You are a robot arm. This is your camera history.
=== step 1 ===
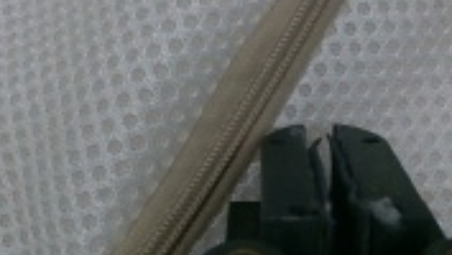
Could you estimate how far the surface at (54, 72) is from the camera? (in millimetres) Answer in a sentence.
The distance from the camera to the surface at (54, 72) comes out to 104 mm.
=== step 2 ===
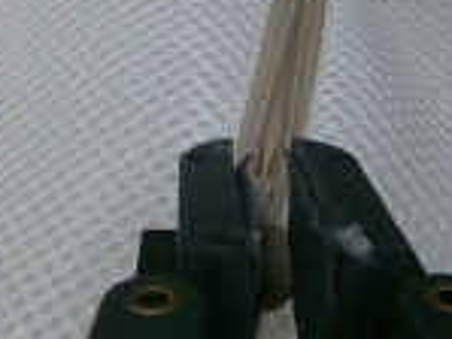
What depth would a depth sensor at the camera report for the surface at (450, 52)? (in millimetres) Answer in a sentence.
The surface at (450, 52) is at a depth of 163 mm.
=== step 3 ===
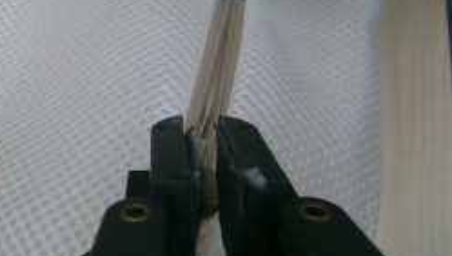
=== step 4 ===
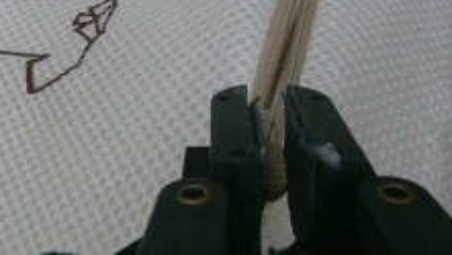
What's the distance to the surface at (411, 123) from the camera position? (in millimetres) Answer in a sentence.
The scene depth at the surface at (411, 123) is 169 mm.
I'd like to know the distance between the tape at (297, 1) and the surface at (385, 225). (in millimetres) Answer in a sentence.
The real-world distance between the tape at (297, 1) and the surface at (385, 225) is approximately 141 mm.
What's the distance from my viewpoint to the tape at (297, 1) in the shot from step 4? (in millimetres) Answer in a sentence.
The tape at (297, 1) in the shot from step 4 has a depth from the camera of 187 mm.
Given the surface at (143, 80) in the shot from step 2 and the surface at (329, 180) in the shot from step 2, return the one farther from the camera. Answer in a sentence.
Comparing the surface at (143, 80) in the shot from step 2 with the surface at (329, 180) in the shot from step 2, the object at greater depth is the surface at (143, 80) in the shot from step 2.
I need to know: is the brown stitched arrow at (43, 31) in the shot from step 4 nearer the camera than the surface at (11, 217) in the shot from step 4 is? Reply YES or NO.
NO.
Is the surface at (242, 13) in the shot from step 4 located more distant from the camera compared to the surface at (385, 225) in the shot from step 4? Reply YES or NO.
YES.
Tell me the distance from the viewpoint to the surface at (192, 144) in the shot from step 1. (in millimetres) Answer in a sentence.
The z-distance from the camera to the surface at (192, 144) in the shot from step 1 is 99 mm.
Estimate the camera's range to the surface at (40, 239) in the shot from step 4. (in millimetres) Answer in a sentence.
The surface at (40, 239) in the shot from step 4 sits 152 mm from the camera.
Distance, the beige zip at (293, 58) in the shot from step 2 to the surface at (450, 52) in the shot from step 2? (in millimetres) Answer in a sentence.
The 3D distance between the beige zip at (293, 58) in the shot from step 2 and the surface at (450, 52) in the shot from step 2 comes to 39 mm.
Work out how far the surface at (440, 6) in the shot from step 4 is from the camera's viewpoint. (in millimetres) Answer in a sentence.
The estimated depth of the surface at (440, 6) in the shot from step 4 from the camera is 188 mm.
